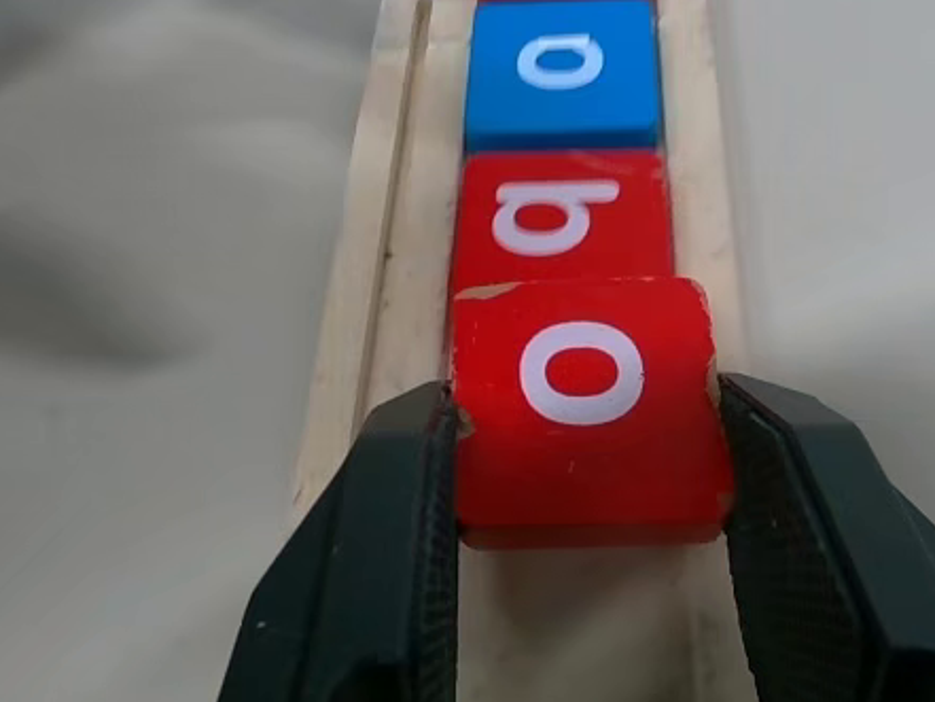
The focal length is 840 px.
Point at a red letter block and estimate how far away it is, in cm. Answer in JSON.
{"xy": [590, 446], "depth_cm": 9.1}
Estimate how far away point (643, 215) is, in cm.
12.4
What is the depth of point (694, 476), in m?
0.088
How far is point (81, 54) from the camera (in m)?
0.172
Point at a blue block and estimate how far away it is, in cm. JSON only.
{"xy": [562, 75], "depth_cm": 14.1}
